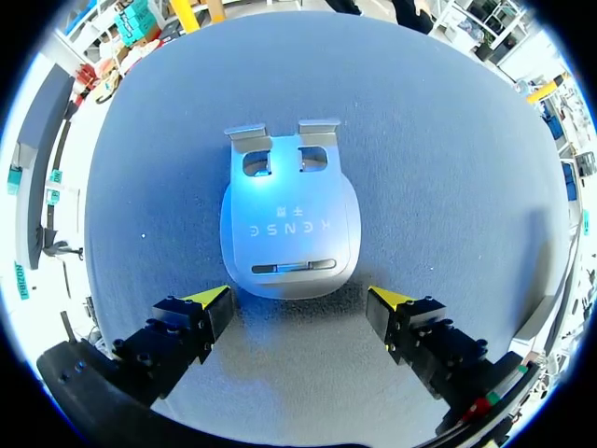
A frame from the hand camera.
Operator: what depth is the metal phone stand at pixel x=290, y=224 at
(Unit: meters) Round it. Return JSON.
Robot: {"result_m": 0.09}
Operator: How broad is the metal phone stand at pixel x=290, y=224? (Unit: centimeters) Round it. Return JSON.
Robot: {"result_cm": 8}
